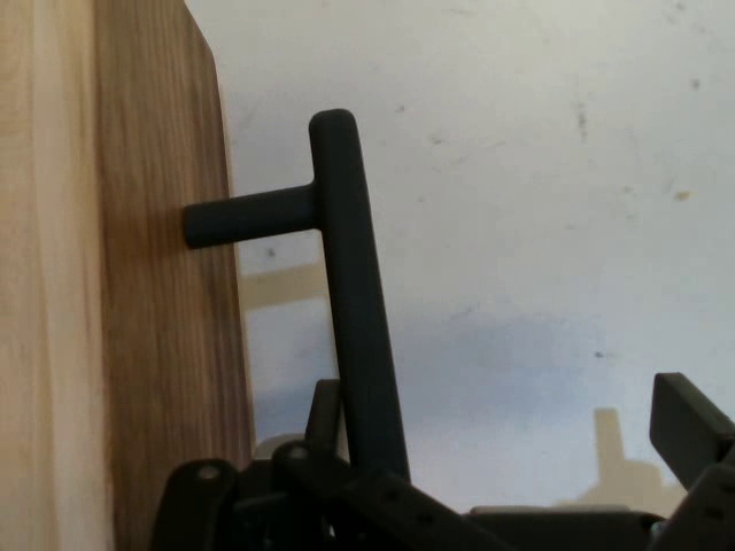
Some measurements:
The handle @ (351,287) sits 7.1 inches from the camera.
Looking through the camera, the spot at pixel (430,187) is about 10.8 inches away.
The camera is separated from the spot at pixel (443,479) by 9.5 inches.
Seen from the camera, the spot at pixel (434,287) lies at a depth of 10.3 inches.
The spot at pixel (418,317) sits 10.2 inches from the camera.
